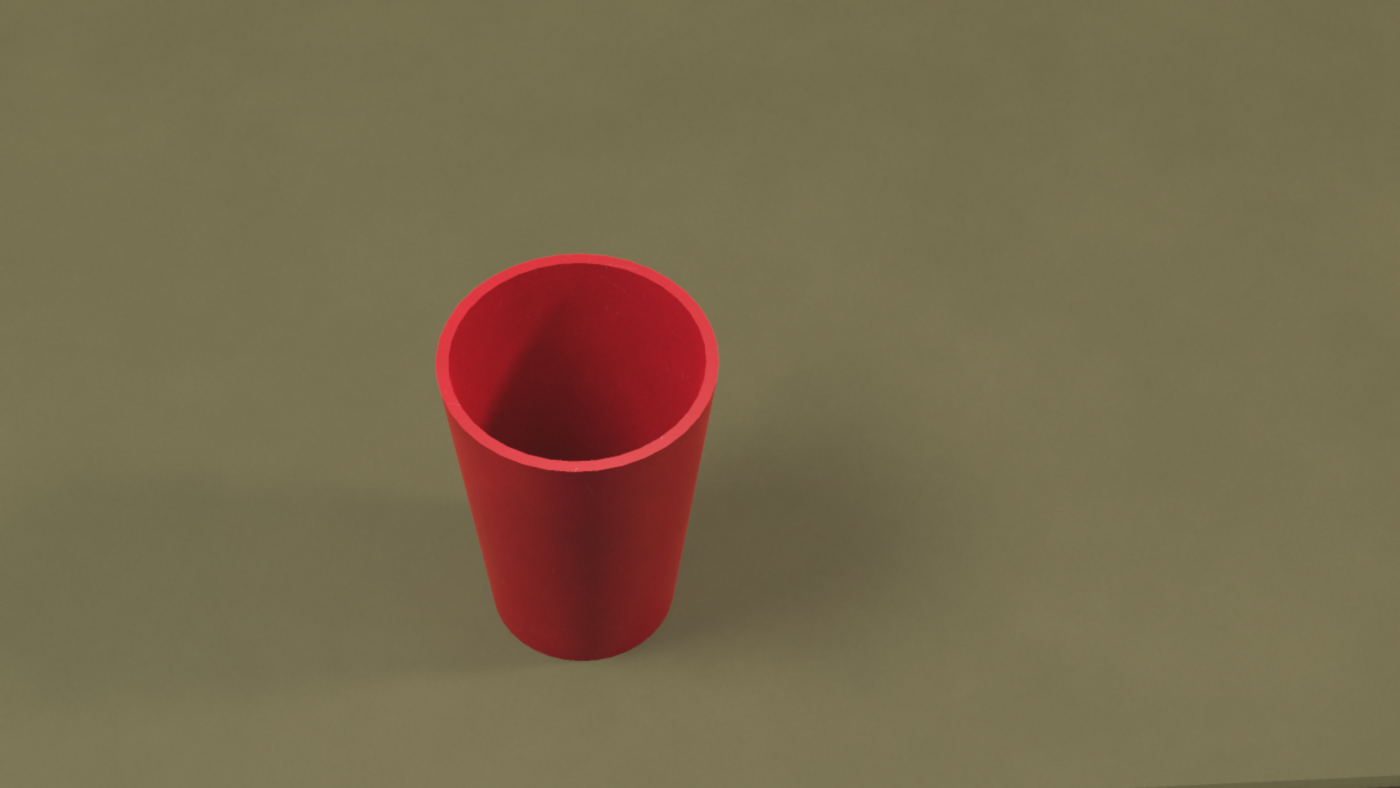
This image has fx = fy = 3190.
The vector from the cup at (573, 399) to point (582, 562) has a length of 55 millimetres.
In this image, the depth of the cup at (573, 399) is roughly 822 millimetres.
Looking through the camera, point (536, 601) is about 805 millimetres away.
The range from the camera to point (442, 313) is 901 millimetres.
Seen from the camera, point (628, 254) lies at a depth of 916 millimetres.
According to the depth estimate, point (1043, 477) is 867 millimetres from the camera.
